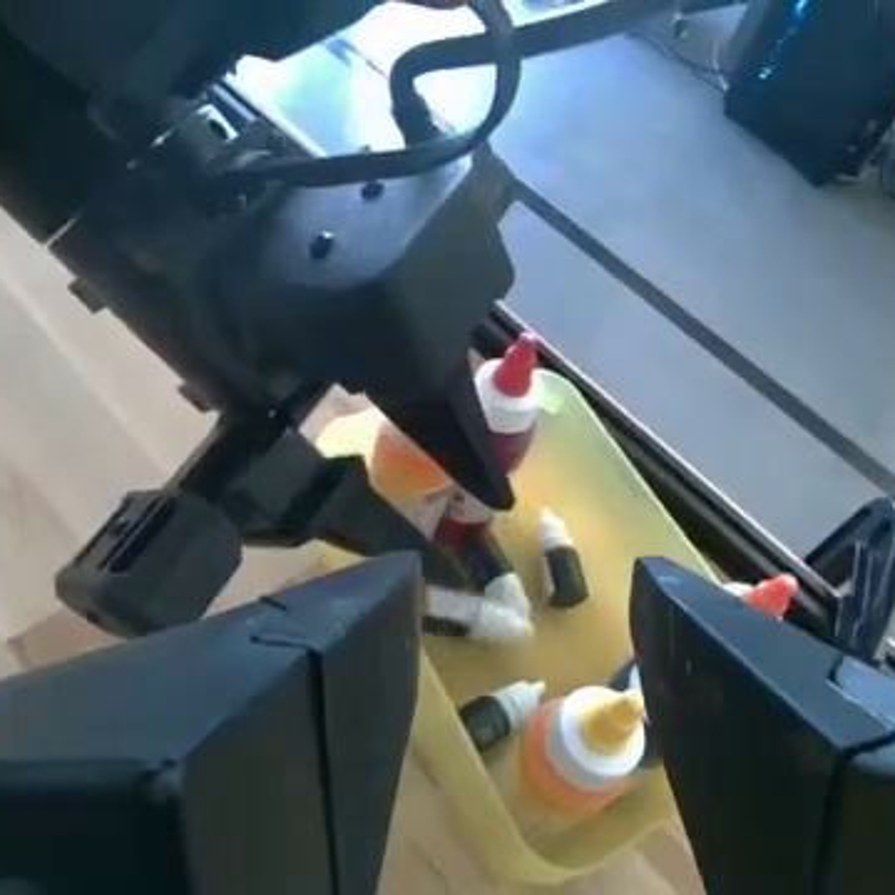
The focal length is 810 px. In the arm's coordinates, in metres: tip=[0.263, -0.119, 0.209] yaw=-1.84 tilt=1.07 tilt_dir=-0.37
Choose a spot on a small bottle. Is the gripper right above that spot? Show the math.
Small bottle: pixel (580, 749)
Where the gripper would land: below the image
Gap right in the image ≈ 0.049 m
Gap up in the image ≈ 0.028 m
Image right, in the arm's axes = (cos(yaw), sin(yaw)) = (cos(-1.84), sin(-1.84)) = (-0.266, -0.964)
Image up, in the arm's axes = (-sin(yaw), cos(yaw)) = (0.964, -0.266)
Move = gap right × image right + gap up × image up = 0.049 × (-0.266, -0.964) + 0.028 × (0.964, -0.266) = (0.014, -0.055) m
Goal = tip + move = (0.263, -0.119) + (0.014, -0.055) = (0.277, -0.174) m
Distance to move = √(0.014² + (-0.055)²) = 0.057 m
Lined up (within 0.02 m)? 0.057 ≥ 0.02, so no
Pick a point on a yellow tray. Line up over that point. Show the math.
Yellow tray: pixel (580, 481)
Where the gripper would land: below the image
Gap right in the image ≈ 0.080 m
Gap up in the image ≈ 0.175 m
Image right, in the arm's axes = (cos(yaw), sin(yaw)) = (cos(-1.84), sin(-1.84)) = (-0.266, -0.964)
Image up, in the arm's axes = (-sin(yaw), cos(yaw)) = (0.964, -0.266)
Move = gap right × image right + gap up × image up = 0.080 × (-0.266, -0.964) + 0.175 × (0.964, -0.266) = (0.147, -0.124) m
Goal = tip + move = (0.263, -0.119) + (0.147, -0.124) = (0.410, -0.243) m
Distance to move = √(0.147² + (-0.124)²) = 0.192 m
Lined up before moving (within 0.02 m)? 0.192 ≥ 0.02, so no
